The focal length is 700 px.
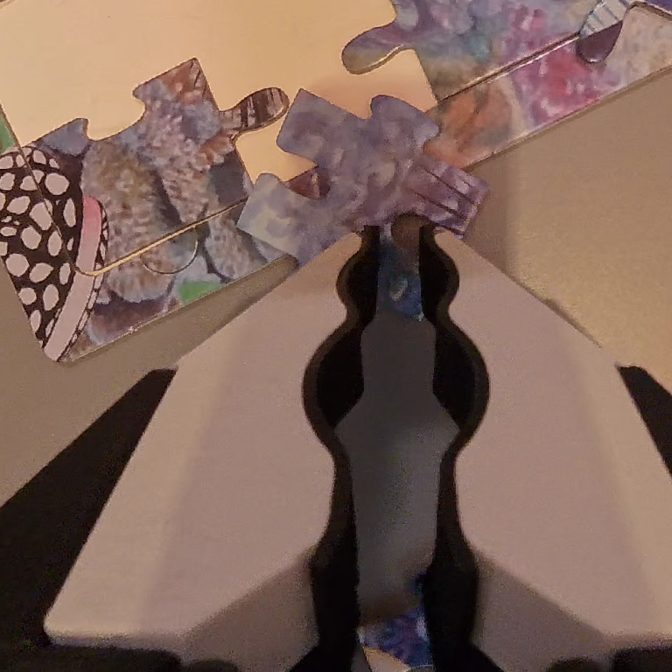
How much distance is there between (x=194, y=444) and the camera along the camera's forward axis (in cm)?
8.5

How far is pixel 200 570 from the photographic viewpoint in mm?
71

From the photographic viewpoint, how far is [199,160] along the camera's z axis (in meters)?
0.163

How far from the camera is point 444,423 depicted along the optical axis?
15.7 centimetres
